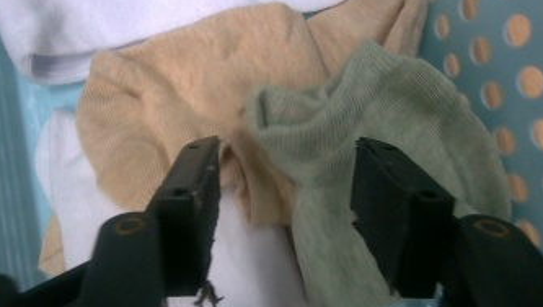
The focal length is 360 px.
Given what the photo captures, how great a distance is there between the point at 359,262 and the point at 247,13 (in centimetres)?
9.6

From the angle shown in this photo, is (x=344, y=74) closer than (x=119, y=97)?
Yes

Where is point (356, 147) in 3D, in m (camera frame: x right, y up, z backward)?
(0.025, 0.002, -0.109)

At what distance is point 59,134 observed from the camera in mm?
135

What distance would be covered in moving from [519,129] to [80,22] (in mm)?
161

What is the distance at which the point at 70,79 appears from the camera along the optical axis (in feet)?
0.467

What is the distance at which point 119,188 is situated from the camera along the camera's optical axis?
0.398 feet

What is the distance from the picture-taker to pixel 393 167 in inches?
3.16

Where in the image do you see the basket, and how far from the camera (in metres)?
[527,53], 0.102 metres

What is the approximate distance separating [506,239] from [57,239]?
147mm

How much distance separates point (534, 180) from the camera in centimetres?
10.8

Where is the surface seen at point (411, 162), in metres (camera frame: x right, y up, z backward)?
(0.032, -0.002, -0.083)

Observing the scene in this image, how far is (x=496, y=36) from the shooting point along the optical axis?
4.36 inches

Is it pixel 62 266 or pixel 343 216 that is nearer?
pixel 343 216

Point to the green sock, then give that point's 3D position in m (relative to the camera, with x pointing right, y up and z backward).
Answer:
(380, 118), at (0.035, 0.011, -0.115)

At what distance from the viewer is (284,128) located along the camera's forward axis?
0.333 ft

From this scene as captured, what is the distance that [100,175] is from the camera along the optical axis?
0.124 meters

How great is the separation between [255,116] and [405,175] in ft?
0.145
